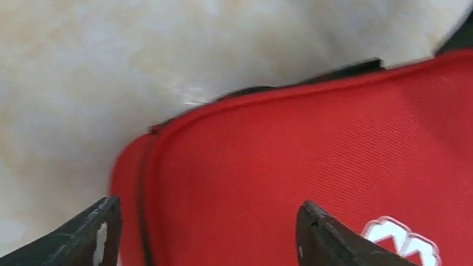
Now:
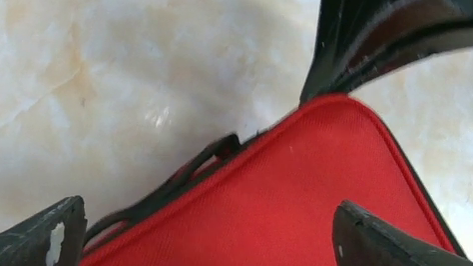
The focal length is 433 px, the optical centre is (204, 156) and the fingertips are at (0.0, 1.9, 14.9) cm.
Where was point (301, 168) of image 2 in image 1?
[426, 100]
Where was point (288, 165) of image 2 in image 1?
[415, 96]
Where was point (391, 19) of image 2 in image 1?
out of view
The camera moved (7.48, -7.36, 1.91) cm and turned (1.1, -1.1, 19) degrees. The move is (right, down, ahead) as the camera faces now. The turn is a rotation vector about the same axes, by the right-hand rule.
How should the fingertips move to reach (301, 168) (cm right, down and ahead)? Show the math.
Same point in image 1: (426, 100)
Lens distortion: small
With the camera's turn undone = (426, 100) rotated by (-1.1, 1.1, -19) degrees = (406, 37)
Shift in y = 37 - 168 = -131 px
Pixels from centre = 37 - 156 = -119 px
Depth = (focal length · move down - pixels from centre · move ahead) / shift = (433 · (-7.36) - (-119) · 1.91) / (-131) = (-3186.88 - (-227.29)) / (-131) = -2959.59 / (-131) = 22.6 cm
Right of the camera = (x - centre x) · depth / focal length = (301 - 204) · 22.6 / 433 = 5.1 cm
Down from the camera = (y - centre y) · depth / focal length = (168 - 156) · 22.6 / 433 = 0.6 cm
Offset = (right, down, depth) - fingertips = (5.1, 0.6, 22.6) - (0.0, 1.9, 14.9) = (5.1, -1.3, 7.7) cm
Would the fingertips close on that exact spot? no
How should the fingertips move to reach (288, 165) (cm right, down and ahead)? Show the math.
Same point in image 1: (415, 96)
Lens distortion: small
With the camera's turn undone = (415, 96) rotated by (-1.1, 1.1, -19) degrees = (394, 37)
Shift in y = 37 - 165 = -128 px
Pixels from centre = 37 - 156 = -119 px
Depth = (focal length · move down - pixels from centre · move ahead) / shift = (433 · (-7.36) - (-119) · 1.91) / (-128) = (-3186.88 - (-227.29)) / (-128) = -2959.59 / (-128) = 23.1 cm
Right of the camera = (x - centre x) · depth / focal length = (288 - 204) · 23.1 / 433 = 4.5 cm
Down from the camera = (y - centre y) · depth / focal length = (165 - 156) · 23.1 / 433 = 0.5 cm
Offset = (right, down, depth) - fingertips = (4.5, 0.5, 23.1) - (0.0, 1.9, 14.9) = (4.5, -1.4, 8.2) cm
Would the fingertips close on that exact spot? no
